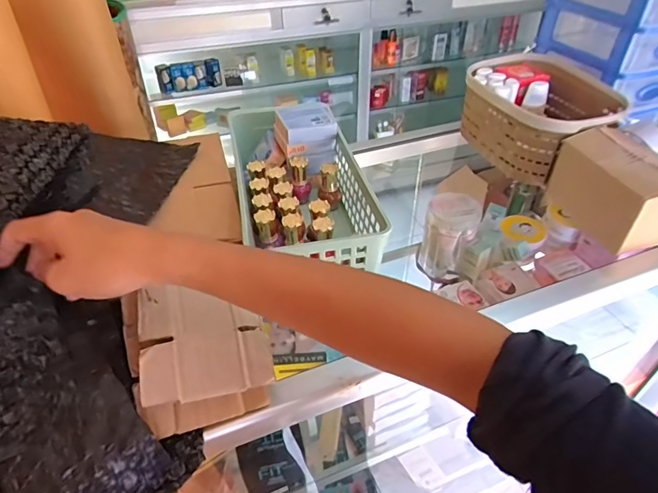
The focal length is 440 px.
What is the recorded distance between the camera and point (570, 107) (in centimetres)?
67.3

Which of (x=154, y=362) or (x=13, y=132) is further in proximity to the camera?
(x=13, y=132)

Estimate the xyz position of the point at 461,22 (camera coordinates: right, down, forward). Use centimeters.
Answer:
(59.5, -100.9, 199.3)

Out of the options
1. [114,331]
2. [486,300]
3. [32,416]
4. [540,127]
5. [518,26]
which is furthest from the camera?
[518,26]

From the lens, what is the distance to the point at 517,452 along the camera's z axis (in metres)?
0.247

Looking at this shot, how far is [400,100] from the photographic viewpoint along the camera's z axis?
2.084m

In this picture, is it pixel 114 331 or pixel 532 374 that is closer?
pixel 532 374

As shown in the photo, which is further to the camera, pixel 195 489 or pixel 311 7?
pixel 311 7

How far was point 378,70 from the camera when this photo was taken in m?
2.030

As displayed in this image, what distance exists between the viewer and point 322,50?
1.880 meters

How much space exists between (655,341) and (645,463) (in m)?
0.637

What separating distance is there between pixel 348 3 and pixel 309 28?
17.0 centimetres

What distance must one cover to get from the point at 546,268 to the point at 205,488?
729 mm

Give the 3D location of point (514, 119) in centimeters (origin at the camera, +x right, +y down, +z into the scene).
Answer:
(24.4, -16.7, 58.5)

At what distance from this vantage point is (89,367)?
32.3cm

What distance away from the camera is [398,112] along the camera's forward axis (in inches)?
80.60

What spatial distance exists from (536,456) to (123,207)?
0.396m

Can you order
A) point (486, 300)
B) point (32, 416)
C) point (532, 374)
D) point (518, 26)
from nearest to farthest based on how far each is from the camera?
point (532, 374) → point (32, 416) → point (486, 300) → point (518, 26)

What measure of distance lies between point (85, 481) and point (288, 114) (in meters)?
0.435

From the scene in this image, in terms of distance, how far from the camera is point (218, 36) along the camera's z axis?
1702mm

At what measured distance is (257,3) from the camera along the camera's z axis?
64.37 inches

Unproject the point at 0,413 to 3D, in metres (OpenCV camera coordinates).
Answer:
(-0.216, 0.110, 0.292)

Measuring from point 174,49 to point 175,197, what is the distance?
149.9cm
